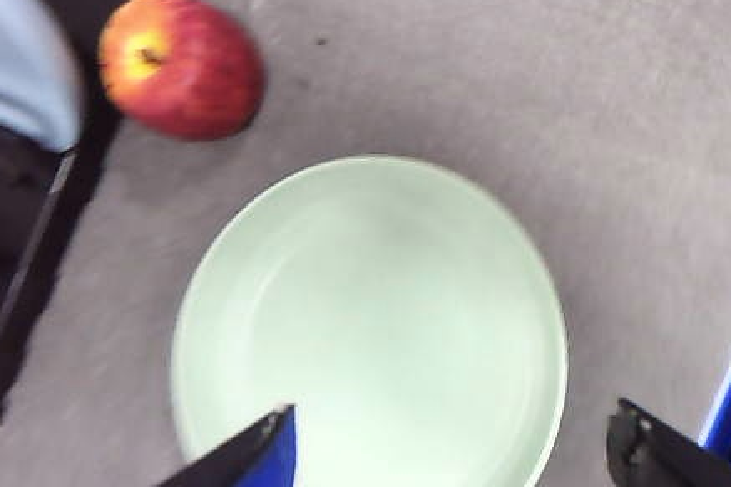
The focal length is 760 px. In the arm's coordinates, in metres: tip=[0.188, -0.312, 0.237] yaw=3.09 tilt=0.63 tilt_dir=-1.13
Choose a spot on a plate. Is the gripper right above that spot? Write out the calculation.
Plate: at (377, 297)
Going straight down, the gripper lands at: (620, 420)
Gap right in the picture ≈ -0.115 m
Gap up in the picture ≈ 0.062 m
Picture right, in the arm's axes = (cos(yaw), sin(yaw)) = (cos(3.09), sin(3.09)) = (-0.999, 0.052)
Picture up, in the arm's axes = (-sin(yaw), cos(yaw)) = (-0.052, -0.999)
Move = gap right · picture right + gap up · picture up = -0.115 · (-0.999, 0.052) + 0.062 · (-0.052, -0.999) = (0.112, -0.068) m
Goal = tip + move = (0.188, -0.312) + (0.112, -0.068) = (0.300, -0.380) m
Length of the move = √(0.112² + (-0.068)²) = 0.131 m
Lined up (within 0.02 m)? 0.131 ≥ 0.02, so no
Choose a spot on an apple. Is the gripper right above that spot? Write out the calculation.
Apple: at (179, 64)
Going straight down, the gripper lands at: (620, 420)
Gap right in the picture ≈ -0.186 m
Gap up in the picture ≈ 0.167 m
Picture right, in the arm's axes = (cos(yaw), sin(yaw)) = (cos(3.09), sin(3.09)) = (-0.999, 0.052)
Picture up, in the arm's axes = (-sin(yaw), cos(yaw)) = (-0.052, -0.999)
Move = gap right · picture right + gap up · picture up = -0.186 · (-0.999, 0.052) + 0.167 · (-0.052, -0.999) = (0.177, -0.177) m
Goal = tip + move = (0.188, -0.312) + (0.177, -0.177) = (0.365, -0.489) m
Length of the move = √(0.177² + (-0.177)²) = 0.250 m
Lined up (within 0.02 m)? 0.250 ≥ 0.02, so no
